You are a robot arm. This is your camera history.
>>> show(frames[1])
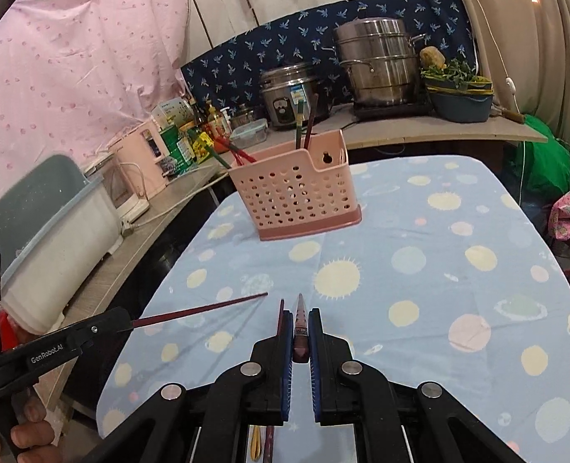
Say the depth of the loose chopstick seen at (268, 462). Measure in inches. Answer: 6.4
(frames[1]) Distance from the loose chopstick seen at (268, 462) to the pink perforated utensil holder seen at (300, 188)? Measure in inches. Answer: 14.0
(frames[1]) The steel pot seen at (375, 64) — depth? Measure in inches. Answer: 25.7
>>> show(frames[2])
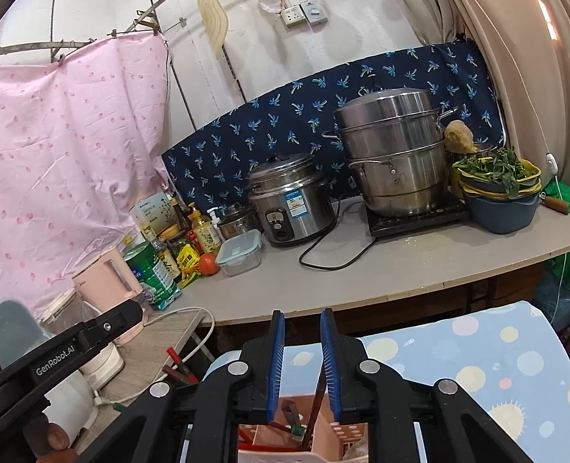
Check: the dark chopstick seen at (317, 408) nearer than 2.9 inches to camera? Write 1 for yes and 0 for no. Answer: 0
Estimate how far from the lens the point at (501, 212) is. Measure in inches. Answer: 16.5
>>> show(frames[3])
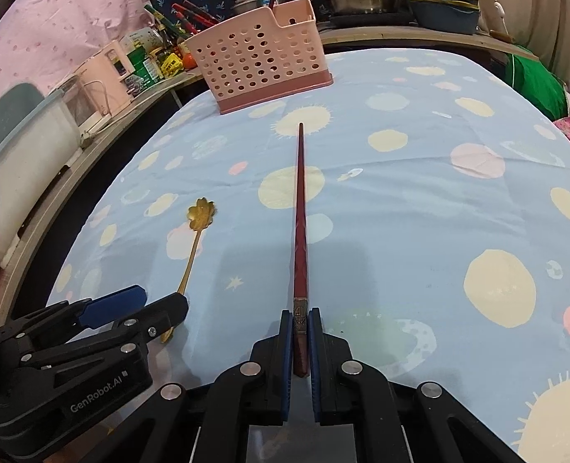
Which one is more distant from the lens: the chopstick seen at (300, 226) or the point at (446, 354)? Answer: chopstick seen at (300, 226)
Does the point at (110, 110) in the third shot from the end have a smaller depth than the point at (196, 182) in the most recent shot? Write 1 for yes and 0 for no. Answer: 0
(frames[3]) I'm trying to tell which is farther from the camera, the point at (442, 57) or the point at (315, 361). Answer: point at (442, 57)
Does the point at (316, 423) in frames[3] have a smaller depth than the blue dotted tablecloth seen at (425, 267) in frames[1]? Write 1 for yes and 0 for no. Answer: 1
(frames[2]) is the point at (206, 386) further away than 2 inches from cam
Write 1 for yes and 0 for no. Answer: 1
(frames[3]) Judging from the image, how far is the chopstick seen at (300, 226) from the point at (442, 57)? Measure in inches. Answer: 19.3
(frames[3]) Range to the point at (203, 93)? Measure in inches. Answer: 22.6
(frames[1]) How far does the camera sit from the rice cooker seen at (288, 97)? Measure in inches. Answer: 34.5
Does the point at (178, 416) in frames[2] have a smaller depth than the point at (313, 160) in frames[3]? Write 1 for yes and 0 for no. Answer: 1
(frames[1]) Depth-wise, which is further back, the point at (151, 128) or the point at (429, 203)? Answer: point at (151, 128)
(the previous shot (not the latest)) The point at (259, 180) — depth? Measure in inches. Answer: 30.3
